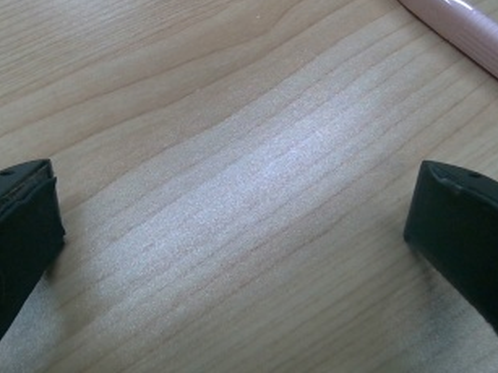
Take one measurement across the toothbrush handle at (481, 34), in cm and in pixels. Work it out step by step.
Real span ≈ 1.4 cm
Opposite edges: (467, 54), (492, 21)
Span in pixels = √((492 − 467)² + (54 − 21)²) = 41 px
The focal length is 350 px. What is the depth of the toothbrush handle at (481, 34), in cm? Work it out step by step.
Depth = focal length × real span / span in pixels = 350 × 1.4 / 41 = 12.0 cm
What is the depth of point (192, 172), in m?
0.105
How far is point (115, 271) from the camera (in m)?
0.094
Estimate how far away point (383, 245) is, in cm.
9.8
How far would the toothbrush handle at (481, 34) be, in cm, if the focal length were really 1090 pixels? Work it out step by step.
Depth = focal length × real span / span in pixels = 1090 × 1.4 / 41 = 37.2 cm
